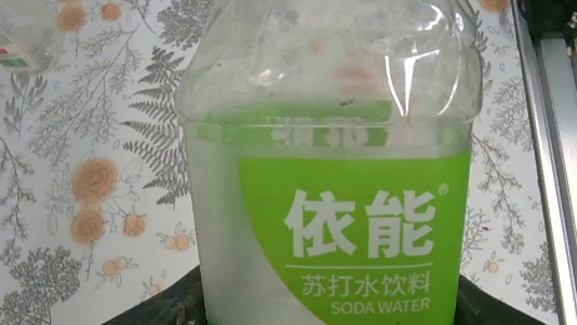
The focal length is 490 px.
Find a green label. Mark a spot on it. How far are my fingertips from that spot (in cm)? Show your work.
Where the fingertips would meet: at (329, 262), depth: about 14.9 cm
Green label: at (361, 236), depth: about 8.4 cm
Forward = object depth - fingertip depth = 8.4 - 14.9 = -6.5 cm
Right of the fingertips: about 0.5 cm
Down from the fingertips: about -1.3 cm
Total distance = sqrt(forward^2 + right^2 + down^2) = sqrt((-6.5)^2 + 0.5^2 + (-1.3)^2) = 6.6 cm
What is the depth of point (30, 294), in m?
0.386
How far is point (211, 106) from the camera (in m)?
0.082
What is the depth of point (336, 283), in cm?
8.6
